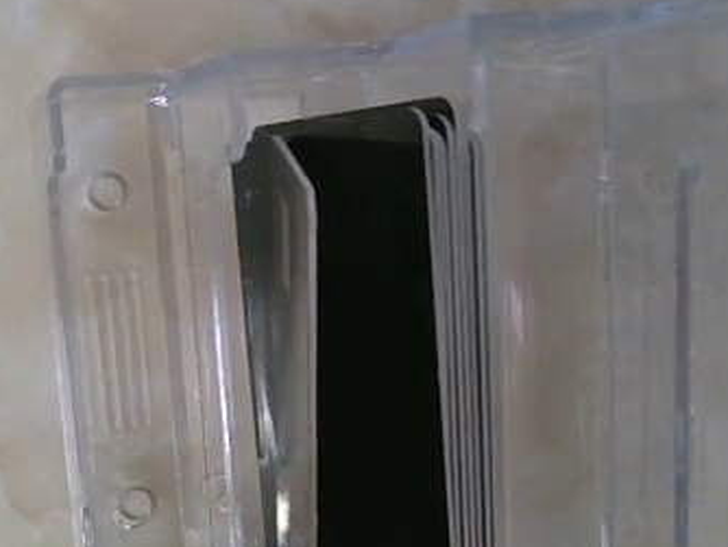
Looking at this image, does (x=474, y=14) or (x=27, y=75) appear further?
(x=474, y=14)

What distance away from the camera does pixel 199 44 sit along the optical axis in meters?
0.16

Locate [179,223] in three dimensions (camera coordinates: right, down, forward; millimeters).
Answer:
(-35, -10, 163)

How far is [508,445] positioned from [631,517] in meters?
0.04

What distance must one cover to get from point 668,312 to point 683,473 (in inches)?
1.52

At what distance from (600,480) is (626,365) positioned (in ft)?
0.09

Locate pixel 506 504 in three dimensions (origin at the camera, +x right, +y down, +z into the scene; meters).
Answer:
(0.031, 0.051, 0.190)

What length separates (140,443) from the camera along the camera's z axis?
0.542 ft

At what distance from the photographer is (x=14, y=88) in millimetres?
152

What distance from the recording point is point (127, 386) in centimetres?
16.3

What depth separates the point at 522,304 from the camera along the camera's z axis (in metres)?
0.19

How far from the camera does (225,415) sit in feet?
0.56

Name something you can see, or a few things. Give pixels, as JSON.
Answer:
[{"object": "pale plastic card", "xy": [293, 347]}]

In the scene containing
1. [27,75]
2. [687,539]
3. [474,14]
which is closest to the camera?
[27,75]

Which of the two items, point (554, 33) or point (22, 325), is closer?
point (22, 325)

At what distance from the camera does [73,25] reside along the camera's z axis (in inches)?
6.06

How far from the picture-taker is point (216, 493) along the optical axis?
0.17 metres

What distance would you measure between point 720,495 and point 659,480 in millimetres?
17
